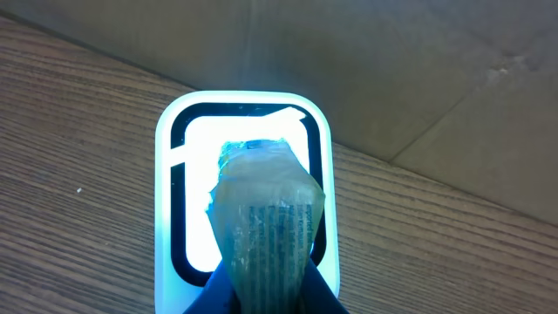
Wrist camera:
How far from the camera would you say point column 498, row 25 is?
5.4 inches
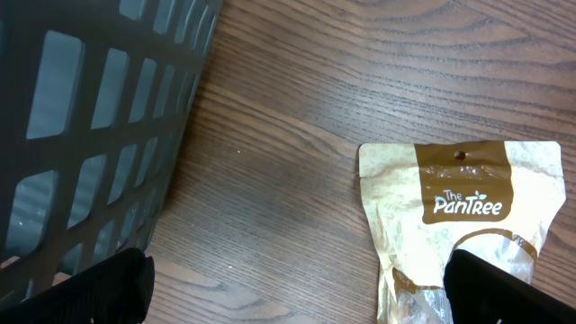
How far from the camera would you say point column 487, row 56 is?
8.6 inches
